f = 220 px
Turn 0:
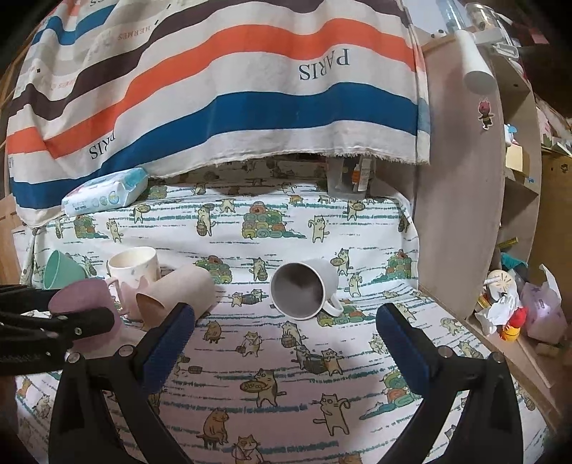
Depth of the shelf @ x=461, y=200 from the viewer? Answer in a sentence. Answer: As far as I can tell, the shelf @ x=461, y=200 is 0.270 m from the camera.
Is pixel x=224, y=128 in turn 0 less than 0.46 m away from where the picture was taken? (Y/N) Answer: Y
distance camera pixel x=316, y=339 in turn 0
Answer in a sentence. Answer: Pixel x=316, y=339 in turn 0 lies at roughly 0.261 m from the camera.
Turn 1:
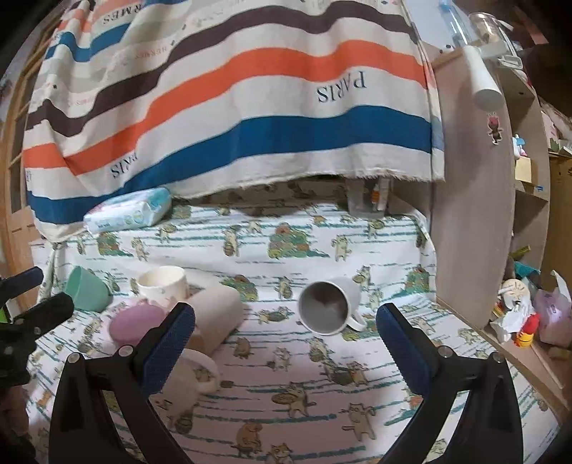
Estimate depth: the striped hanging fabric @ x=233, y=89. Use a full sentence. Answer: The distance between the camera and the striped hanging fabric @ x=233, y=89 comes out to 0.303 m.
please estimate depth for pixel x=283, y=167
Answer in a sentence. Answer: From the viewpoint of this photo, pixel x=283, y=167 is 0.338 m away.
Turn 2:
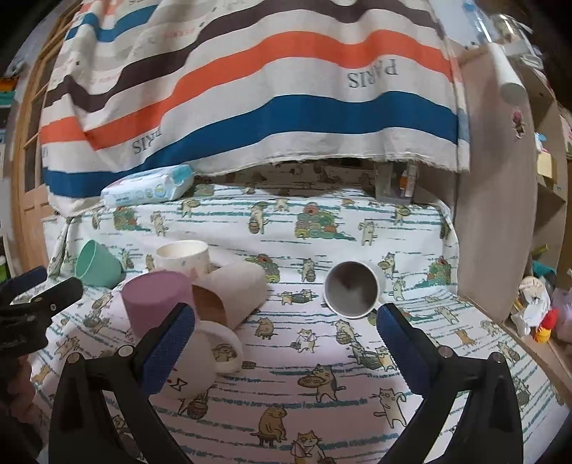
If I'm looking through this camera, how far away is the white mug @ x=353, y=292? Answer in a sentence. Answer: The photo places the white mug @ x=353, y=292 at a depth of 0.344 m.
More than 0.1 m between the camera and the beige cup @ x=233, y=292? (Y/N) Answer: Y
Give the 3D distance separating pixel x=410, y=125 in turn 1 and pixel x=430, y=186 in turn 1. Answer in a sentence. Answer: distance from pixel x=410, y=125 in turn 1 to pixel x=430, y=186 in turn 1 is roughly 0.155 m
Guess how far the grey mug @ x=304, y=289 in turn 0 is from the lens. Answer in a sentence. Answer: The distance from the camera to the grey mug @ x=304, y=289 in turn 0 is 0.358 m.
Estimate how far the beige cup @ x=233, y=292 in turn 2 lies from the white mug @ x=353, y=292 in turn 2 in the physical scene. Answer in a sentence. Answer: The white mug @ x=353, y=292 in turn 2 and the beige cup @ x=233, y=292 in turn 2 sit about 0.200 m from each other.
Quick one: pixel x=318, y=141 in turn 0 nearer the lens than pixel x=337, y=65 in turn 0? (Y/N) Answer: N
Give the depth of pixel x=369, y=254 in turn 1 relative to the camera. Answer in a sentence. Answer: From the lens, pixel x=369, y=254 in turn 1 is about 0.403 m away.
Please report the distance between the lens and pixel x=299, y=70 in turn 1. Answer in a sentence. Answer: The range from the camera to pixel x=299, y=70 in turn 1 is 0.306 m.
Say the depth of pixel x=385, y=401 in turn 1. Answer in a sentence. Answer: The distance from the camera to pixel x=385, y=401 in turn 1 is 0.172 m.
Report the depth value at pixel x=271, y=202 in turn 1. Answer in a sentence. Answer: The camera is separated from pixel x=271, y=202 in turn 1 by 0.486 m.
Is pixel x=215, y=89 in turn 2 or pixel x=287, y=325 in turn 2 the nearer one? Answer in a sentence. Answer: Comparing how far pixel x=215, y=89 in turn 2 and pixel x=287, y=325 in turn 2 are from the camera, the nearer is pixel x=287, y=325 in turn 2.
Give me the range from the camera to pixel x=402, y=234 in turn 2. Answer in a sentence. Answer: In camera coordinates, pixel x=402, y=234 in turn 2 has a depth of 0.380 m.
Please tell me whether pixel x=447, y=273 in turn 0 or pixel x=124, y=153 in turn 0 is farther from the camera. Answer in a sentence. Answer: Between pixel x=447, y=273 in turn 0 and pixel x=124, y=153 in turn 0, the greater distance from the camera belongs to pixel x=124, y=153 in turn 0.
